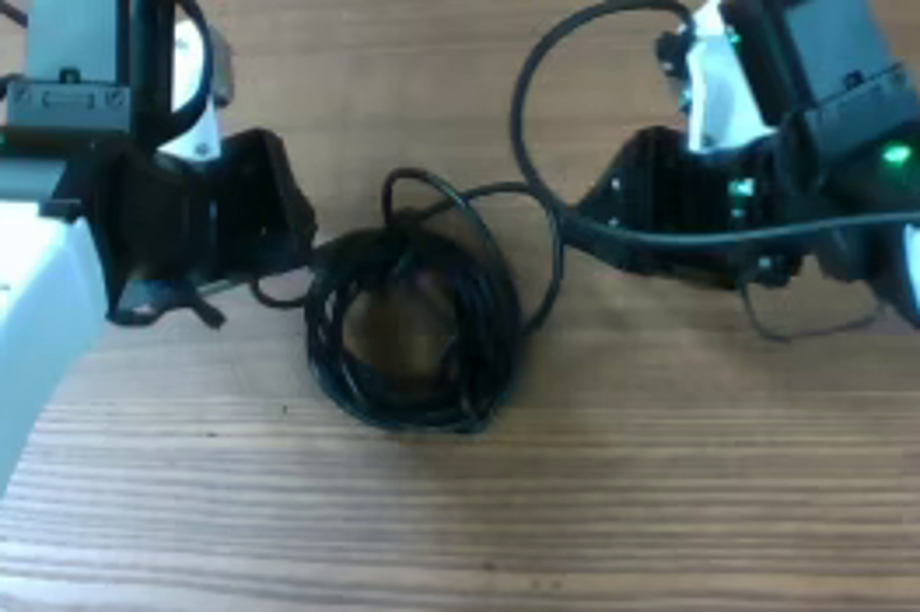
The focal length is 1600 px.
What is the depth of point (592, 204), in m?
0.816
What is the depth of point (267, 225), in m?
0.753
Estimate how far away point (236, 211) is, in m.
0.750
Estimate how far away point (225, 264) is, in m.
0.758
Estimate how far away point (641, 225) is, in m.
0.743
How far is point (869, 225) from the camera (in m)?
0.623
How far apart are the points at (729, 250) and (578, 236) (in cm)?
10.2
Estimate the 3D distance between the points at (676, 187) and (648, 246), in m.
0.036
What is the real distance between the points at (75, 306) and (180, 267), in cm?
15.6
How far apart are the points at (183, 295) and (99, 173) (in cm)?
19.2
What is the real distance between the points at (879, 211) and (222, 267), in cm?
32.2
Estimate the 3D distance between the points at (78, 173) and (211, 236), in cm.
15.4
